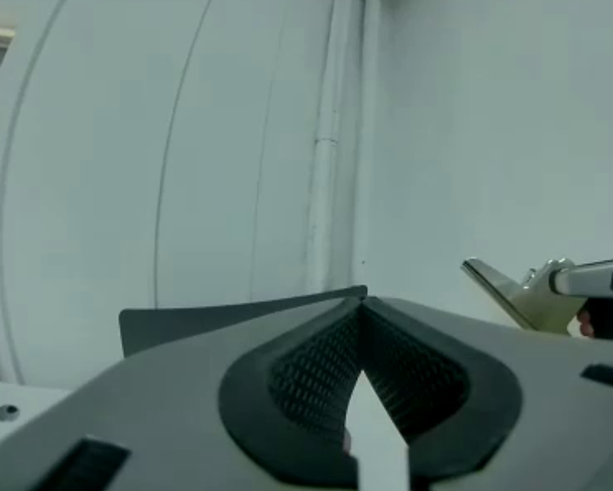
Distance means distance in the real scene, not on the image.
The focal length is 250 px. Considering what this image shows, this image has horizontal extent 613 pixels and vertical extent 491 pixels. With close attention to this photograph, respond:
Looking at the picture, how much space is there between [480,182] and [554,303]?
1.033 m

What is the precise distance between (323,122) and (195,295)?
94.8 cm

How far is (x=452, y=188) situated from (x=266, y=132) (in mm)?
932

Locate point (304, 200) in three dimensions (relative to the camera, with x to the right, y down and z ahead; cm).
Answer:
(-1.5, -21.2, 117.6)

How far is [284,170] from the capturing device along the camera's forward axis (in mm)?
1101

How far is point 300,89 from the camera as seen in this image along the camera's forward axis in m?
1.072

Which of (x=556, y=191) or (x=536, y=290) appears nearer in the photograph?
(x=536, y=290)

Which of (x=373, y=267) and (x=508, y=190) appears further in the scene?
(x=373, y=267)

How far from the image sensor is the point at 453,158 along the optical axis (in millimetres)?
1040

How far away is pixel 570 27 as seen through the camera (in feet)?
1.483

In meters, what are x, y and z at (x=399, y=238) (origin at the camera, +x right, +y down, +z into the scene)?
(0.500, -0.027, 1.295)

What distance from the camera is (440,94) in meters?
1.048

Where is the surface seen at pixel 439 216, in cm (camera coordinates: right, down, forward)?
(65.6, -12.3, 112.2)

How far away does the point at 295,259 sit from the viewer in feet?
3.918

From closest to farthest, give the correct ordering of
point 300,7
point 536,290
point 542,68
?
1. point 536,290
2. point 542,68
3. point 300,7

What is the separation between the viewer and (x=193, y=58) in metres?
0.795

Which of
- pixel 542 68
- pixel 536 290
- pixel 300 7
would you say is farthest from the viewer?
pixel 300 7

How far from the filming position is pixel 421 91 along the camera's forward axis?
44.59 inches

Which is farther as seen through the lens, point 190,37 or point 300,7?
point 300,7

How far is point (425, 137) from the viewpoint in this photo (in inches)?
44.89

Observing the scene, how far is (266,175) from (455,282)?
3.331ft

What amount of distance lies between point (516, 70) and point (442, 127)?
503mm

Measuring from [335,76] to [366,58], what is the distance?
1.089 feet
